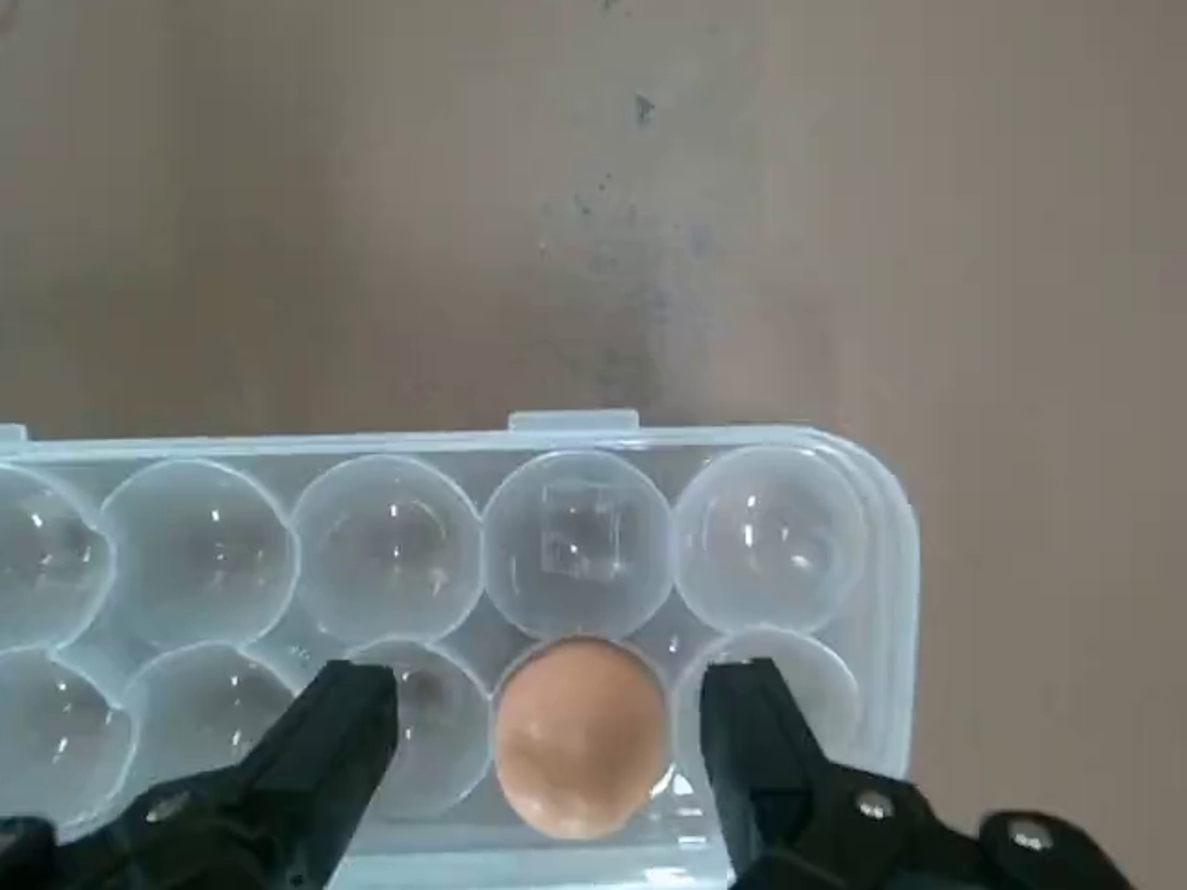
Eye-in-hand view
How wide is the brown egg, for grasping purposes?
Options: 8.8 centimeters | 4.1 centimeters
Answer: 4.1 centimeters
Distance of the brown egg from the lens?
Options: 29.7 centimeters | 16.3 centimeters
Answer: 16.3 centimeters
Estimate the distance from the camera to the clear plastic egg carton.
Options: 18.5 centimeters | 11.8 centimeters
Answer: 18.5 centimeters
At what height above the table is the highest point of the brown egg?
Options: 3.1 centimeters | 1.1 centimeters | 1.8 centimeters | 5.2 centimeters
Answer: 5.2 centimeters
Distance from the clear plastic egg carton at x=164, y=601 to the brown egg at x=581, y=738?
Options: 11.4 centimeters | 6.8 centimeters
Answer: 11.4 centimeters
